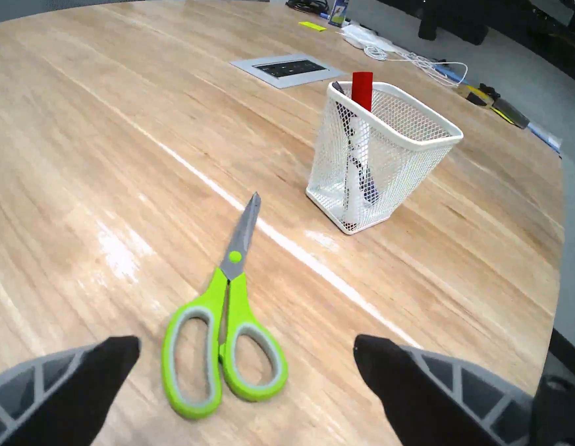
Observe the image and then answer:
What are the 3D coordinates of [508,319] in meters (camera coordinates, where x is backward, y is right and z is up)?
(-0.297, 0.217, -0.090)

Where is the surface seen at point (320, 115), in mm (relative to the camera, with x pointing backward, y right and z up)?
(-502, 52, 165)

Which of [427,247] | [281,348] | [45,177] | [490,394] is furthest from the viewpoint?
[427,247]

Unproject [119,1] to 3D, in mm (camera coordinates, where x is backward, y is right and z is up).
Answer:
(-866, -492, 681)

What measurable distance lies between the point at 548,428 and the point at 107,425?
0.186m

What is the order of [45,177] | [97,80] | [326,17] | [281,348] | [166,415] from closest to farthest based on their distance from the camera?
1. [166,415]
2. [281,348]
3. [45,177]
4. [97,80]
5. [326,17]

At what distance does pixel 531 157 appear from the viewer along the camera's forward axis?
2.382 feet

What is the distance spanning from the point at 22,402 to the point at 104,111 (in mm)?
378

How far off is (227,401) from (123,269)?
0.386 feet

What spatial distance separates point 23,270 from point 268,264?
181 millimetres

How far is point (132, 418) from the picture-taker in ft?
0.491

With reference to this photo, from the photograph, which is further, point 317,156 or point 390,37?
point 390,37

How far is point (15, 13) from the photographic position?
68.2 cm

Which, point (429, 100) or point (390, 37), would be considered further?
point (390, 37)

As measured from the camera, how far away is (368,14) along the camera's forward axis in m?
1.308

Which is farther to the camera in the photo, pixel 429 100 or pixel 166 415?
pixel 429 100

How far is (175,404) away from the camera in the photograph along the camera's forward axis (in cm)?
15.5

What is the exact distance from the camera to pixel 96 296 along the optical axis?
194 millimetres

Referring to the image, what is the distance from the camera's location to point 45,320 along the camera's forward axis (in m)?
0.171

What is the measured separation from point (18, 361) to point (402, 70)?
1.053m

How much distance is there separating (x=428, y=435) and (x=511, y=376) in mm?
248

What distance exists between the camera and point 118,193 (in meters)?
0.267

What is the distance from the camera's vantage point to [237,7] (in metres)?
1.006
